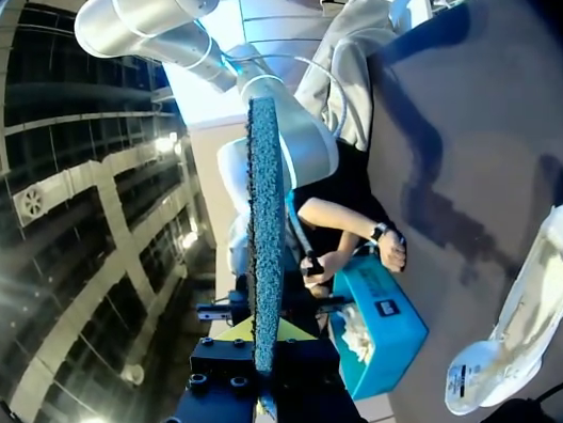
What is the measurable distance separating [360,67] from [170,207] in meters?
5.82

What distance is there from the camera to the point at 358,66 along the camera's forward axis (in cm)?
55.3

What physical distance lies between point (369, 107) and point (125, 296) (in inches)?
192.70

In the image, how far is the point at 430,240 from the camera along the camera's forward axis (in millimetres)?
406

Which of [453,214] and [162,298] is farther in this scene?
[162,298]

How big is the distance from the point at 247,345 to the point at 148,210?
556.0 cm

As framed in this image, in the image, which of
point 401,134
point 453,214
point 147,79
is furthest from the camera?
point 147,79

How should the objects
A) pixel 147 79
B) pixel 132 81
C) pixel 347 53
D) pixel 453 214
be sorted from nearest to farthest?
pixel 453 214, pixel 347 53, pixel 132 81, pixel 147 79

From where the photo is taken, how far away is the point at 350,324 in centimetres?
64.8

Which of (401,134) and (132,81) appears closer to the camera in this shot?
(401,134)

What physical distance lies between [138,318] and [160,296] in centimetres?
96.3

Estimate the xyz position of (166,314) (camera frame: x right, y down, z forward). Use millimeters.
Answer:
(-2832, 2524, 4656)

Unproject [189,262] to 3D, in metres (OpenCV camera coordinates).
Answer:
(-2.654, 1.438, 6.008)

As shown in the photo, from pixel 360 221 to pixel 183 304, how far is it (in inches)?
221.47

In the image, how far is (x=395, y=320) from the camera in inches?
16.64

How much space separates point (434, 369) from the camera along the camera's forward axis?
0.31 m

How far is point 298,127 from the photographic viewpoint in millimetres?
301

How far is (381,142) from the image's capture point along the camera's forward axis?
604mm

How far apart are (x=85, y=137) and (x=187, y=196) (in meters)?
3.47

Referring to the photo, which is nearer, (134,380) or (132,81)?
(134,380)

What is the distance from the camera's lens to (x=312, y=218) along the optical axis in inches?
27.58

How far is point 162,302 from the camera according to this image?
15.262 feet

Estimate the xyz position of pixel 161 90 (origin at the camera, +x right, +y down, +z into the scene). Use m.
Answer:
(-3.093, -3.304, 4.760)
